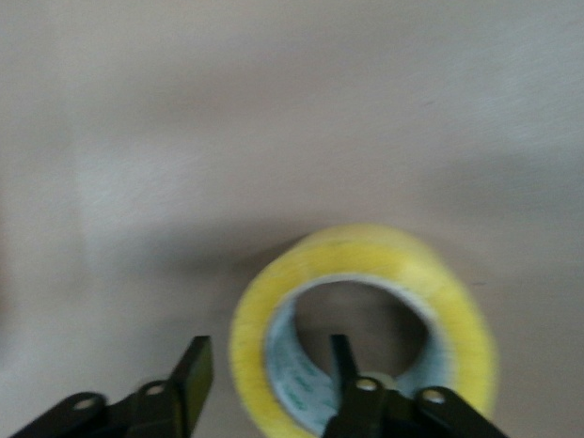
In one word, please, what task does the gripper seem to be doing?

Grasping

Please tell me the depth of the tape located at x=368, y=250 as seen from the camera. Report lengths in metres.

0.149 m

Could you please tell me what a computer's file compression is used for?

File compression makes files smaller so they take up less storage space and are quicker to send.

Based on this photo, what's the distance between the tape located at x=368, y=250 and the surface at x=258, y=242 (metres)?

0.078 m

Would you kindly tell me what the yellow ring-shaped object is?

A roll of tape

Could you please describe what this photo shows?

A roll of yellow tape with a pale blue inner core rests on a plain greyish surface. Two black gripper fingers with metal screws reach in from the bottom edge, and one of them overlaps the roll's opening. The picture is somewhat blurry.

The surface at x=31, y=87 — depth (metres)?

0.235 m

